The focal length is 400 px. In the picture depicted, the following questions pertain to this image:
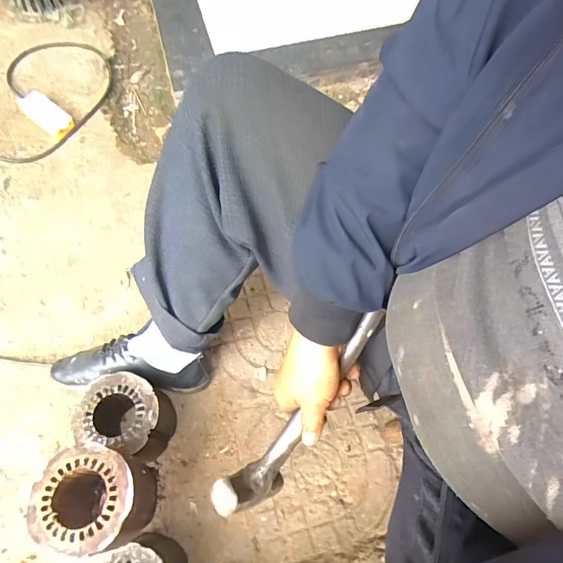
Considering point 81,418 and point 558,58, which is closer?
point 558,58

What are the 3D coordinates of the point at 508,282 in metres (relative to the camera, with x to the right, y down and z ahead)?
(0.133, 0.001, 0.241)

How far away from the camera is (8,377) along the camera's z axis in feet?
2.38

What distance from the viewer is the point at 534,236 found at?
21.0 cm

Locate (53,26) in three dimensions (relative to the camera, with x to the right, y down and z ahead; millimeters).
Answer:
(-650, -719, 1178)

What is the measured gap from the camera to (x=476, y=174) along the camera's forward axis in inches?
9.13

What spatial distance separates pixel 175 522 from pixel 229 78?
63.5cm

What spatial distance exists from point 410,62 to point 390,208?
3.99 inches

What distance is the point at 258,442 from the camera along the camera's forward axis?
670mm

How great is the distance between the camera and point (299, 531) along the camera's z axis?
0.61 meters

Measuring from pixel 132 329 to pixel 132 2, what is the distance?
3.470 ft

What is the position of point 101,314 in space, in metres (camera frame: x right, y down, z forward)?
(-0.366, 0.068, 0.795)

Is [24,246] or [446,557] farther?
[24,246]

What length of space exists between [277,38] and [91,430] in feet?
8.53

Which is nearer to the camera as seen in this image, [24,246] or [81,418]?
[81,418]

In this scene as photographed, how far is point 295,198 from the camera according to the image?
418 mm

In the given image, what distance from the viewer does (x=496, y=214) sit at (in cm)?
22.3

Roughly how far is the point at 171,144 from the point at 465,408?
394mm

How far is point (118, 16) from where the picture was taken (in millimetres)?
1247

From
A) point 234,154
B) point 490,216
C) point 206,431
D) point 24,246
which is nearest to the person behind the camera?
point 490,216

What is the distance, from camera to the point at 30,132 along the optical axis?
993 millimetres

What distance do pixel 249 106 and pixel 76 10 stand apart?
3.938ft

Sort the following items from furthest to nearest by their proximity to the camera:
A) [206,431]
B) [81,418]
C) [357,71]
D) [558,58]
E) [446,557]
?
[357,71] → [206,431] → [81,418] → [446,557] → [558,58]
